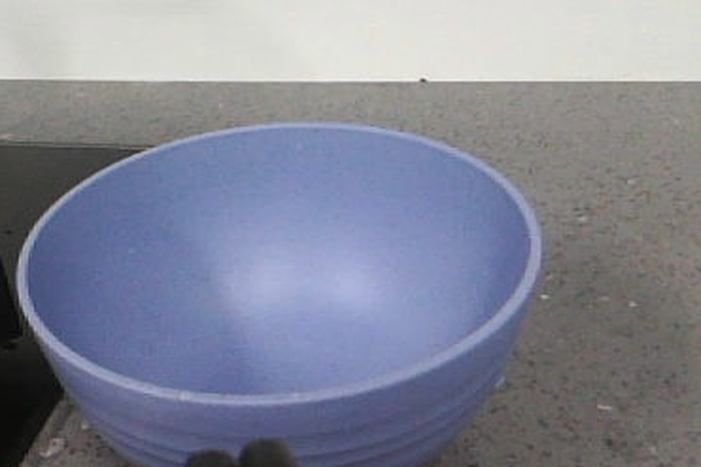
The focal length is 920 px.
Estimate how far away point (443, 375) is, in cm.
21.0
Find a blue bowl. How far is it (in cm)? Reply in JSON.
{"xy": [307, 284], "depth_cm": 33.2}
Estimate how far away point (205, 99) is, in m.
0.538
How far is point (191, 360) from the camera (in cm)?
31.3
